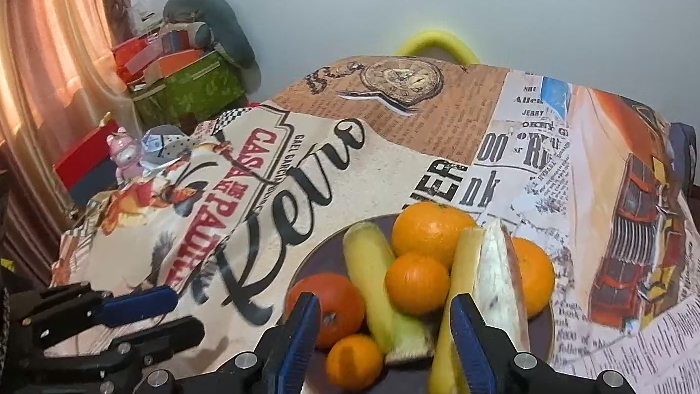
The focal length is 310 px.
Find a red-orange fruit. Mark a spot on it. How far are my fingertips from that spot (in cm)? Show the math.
Where the fingertips would meet: pixel (385, 312), depth ≈ 12.9 cm
Red-orange fruit: pixel (332, 308), depth ≈ 17.3 cm
Ahead = object depth - fingertip depth = 17.3 - 12.9 = 4.4 cm
Right of the fingertips ≈ -3.0 cm
Down from the fingertips ≈ 1.0 cm
Total distance = √(ahead² + right² + down²) = √(4.4² + (-3.0)² + 1.0²) = 5.4 cm
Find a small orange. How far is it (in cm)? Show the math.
Pixel: (417, 282)
Edge pixels: (385, 276), (447, 293)
Apparent size = √((447 - 385)² + (293 - 276)²) = 64 px
Physical size ≈ 3.7 cm
Depth = focal length × physical size / apparent size = 310 × 3.7 / 64 = 17.9 cm
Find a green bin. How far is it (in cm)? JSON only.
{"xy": [192, 89], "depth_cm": 110.8}
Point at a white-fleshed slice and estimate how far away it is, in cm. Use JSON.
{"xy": [497, 275], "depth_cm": 13.9}
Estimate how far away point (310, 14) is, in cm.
108.2
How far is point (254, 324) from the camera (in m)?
0.223
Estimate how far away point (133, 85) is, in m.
1.027
